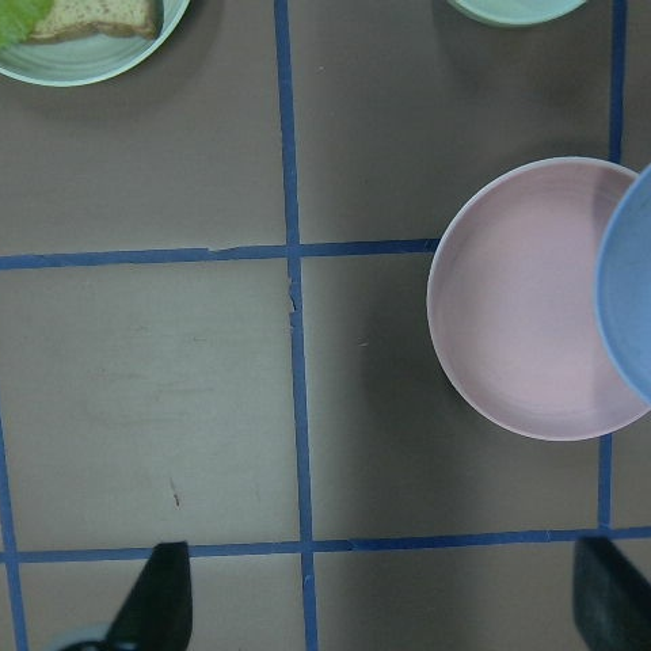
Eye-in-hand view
Approach-axis distance from fingertips to the cream-white plate @ (91, 60), please. Measured along the approach axis, the fingertips are short of the cream-white plate @ (91, 60) by 305 millimeters.
Approach-axis distance from fingertips to the pink plate @ (520, 349), please. Measured along the approach axis, the fingertips are short of the pink plate @ (520, 349) by 317 millimeters.
Is the gripper currently to the right of the pink plate @ (520, 349), so that it must move left? (Y/N) N.
